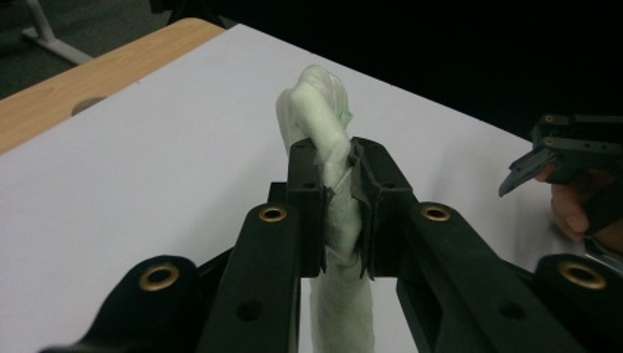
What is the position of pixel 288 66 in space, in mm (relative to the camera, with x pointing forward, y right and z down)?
(433, -31, -149)

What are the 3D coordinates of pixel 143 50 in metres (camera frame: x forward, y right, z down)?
(0.439, -0.233, -0.175)

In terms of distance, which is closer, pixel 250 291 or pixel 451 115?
pixel 250 291

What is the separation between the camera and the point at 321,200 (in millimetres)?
82

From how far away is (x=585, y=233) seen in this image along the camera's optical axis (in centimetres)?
27.4

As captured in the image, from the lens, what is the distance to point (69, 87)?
36.9 cm

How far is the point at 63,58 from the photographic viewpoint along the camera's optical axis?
140.4 centimetres

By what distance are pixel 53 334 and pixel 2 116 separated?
0.842ft

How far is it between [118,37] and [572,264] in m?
1.978

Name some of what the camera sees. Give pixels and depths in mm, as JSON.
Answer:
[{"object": "cloth", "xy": [328, 147], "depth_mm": 102}]

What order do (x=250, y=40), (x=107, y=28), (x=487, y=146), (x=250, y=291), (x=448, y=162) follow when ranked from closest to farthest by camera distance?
(x=250, y=291)
(x=448, y=162)
(x=487, y=146)
(x=250, y=40)
(x=107, y=28)

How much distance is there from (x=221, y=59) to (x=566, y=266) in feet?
1.422

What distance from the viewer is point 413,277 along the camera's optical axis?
7.7 cm

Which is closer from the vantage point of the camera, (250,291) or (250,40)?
(250,291)

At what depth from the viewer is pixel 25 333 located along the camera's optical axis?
0.197m

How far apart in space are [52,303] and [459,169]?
0.377m

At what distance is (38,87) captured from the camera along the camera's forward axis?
0.362 m

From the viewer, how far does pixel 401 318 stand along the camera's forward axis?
239mm
